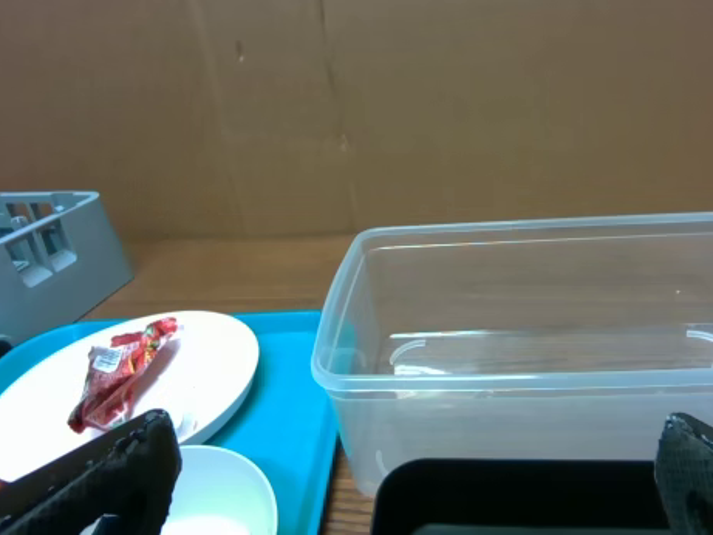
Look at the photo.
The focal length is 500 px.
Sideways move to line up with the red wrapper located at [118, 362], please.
Around 23.8 cm to the left.
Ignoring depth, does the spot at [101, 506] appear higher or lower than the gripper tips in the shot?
The spot at [101, 506] is lower in the shot.
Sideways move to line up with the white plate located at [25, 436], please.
Around 26.9 cm to the left.
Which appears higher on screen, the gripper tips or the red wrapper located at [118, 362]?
The red wrapper located at [118, 362] is higher in the camera image.
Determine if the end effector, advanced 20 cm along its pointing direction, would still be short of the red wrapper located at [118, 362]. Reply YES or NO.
YES
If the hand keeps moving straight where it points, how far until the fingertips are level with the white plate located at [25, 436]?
18.5 cm forward.
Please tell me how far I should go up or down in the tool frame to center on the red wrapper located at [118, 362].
You'd move 17.2 cm down.
